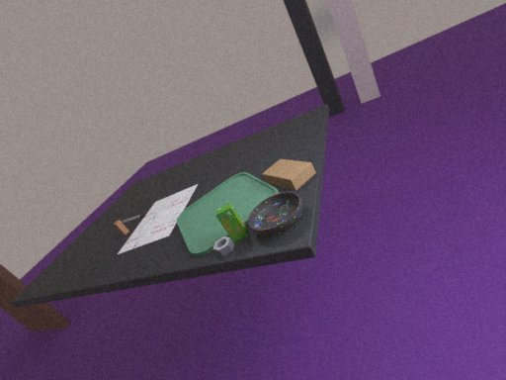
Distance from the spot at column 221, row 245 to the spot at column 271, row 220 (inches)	5 in
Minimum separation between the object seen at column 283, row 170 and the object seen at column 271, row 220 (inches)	2 in
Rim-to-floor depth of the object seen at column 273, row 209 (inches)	1 in
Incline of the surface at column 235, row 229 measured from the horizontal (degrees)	90 degrees
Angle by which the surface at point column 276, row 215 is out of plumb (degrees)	89 degrees
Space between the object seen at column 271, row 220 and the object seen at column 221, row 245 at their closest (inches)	2 in
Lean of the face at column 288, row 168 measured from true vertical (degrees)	90 degrees
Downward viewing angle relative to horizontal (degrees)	25 degrees
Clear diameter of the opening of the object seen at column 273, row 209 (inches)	5 in
